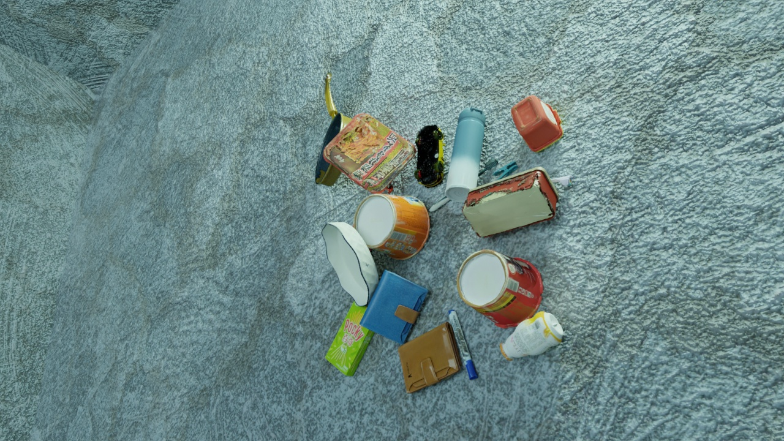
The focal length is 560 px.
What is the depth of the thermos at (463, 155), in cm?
121.2
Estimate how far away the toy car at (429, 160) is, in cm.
130.9
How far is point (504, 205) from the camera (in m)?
1.041
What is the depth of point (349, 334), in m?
1.274
